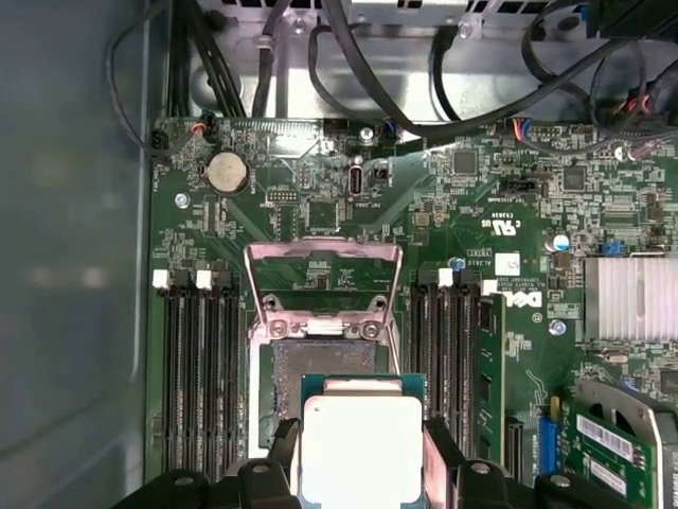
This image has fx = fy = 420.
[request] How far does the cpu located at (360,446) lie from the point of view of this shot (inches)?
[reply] Approx. 5.9 in.
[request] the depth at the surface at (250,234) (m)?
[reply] Approx. 0.216 m.
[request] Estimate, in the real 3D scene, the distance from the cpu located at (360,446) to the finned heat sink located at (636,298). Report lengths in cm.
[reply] Approx. 16.0 cm.
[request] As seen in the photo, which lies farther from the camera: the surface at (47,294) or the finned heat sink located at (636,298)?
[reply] The finned heat sink located at (636,298).
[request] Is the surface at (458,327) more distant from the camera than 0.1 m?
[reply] Yes.
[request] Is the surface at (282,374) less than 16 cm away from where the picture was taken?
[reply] No.
